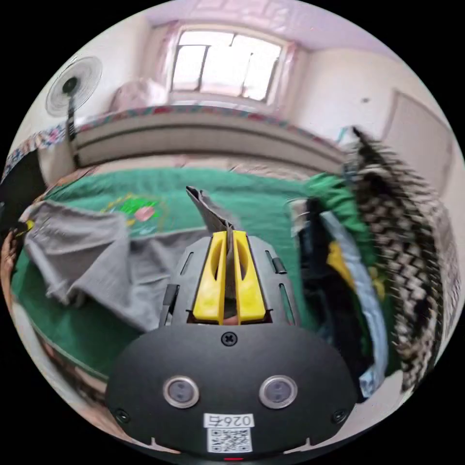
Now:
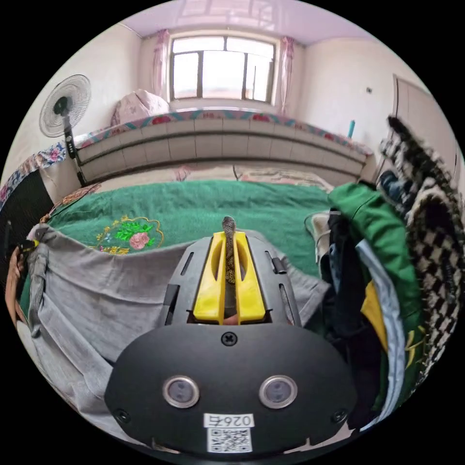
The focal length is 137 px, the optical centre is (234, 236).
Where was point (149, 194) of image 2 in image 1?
[152, 176]
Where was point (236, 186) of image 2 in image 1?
[229, 176]
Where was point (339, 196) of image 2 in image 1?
[311, 182]
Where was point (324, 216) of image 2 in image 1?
[301, 202]
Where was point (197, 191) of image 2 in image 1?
[195, 177]
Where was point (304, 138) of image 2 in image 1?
[294, 139]
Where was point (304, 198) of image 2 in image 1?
[287, 189]
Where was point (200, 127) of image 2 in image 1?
[198, 120]
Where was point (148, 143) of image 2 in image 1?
[147, 131]
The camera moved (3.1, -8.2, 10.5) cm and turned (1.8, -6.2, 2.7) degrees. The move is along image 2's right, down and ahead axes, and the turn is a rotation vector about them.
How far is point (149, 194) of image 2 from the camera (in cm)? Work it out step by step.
In image 1: (152, 176)
Lens distortion: too large to triangulate
Depth ~ 63.3 cm
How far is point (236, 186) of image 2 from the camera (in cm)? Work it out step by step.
In image 1: (229, 176)
Lens distortion: small
Without the rotation = (229, 176) rotated by (-1.8, 6.2, -2.7) degrees = (241, 181)
Parallax in x = 241 - 236 = 5 px, too small to triangulate
Depth ~ 69.3 cm
